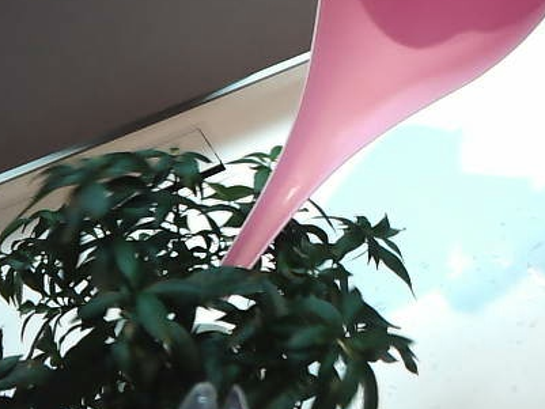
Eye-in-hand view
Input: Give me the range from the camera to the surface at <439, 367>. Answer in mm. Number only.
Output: 540
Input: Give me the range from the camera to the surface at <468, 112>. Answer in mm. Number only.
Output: 758
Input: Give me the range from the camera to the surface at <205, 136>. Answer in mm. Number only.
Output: 801
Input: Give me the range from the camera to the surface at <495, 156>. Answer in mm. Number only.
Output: 700
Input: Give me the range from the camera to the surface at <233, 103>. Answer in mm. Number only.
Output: 843
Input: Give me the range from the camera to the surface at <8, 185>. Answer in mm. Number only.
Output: 791
